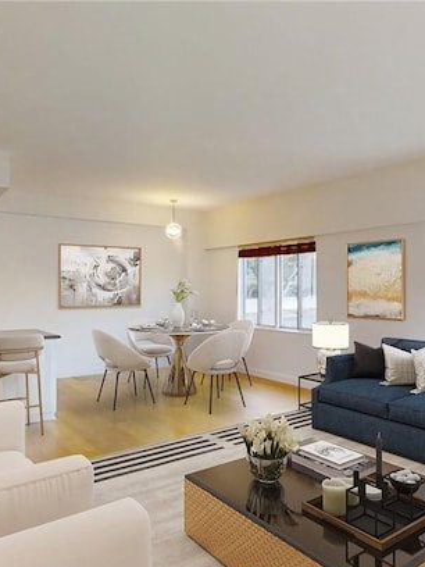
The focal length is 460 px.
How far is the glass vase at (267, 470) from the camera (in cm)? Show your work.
Edge pixels: (247, 461), (287, 461)
True span ~ 20.0 cm
Span in pixels = 287 - 247 = 40 px
Depth = focal length * true span / span in pixels = 460 * 20.0 / 40 = 230.0 cm
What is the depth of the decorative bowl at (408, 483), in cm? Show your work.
Edge pixels: (386, 479), (424, 479)
True span ~ 17.1 cm
Span in pixels = 424 - 386 = 38 px
Depth = focal length * true span / span in pixels = 460 * 17.1 / 38 = 207.0 cm
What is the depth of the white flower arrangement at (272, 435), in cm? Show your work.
Edge pixels: (240, 436), (297, 436)
True span ~ 27.9 cm
Span in pixels = 297 - 240 = 57 px
Depth = focal length * true span / span in pixels = 460 * 27.9 / 57 = 225.2 cm
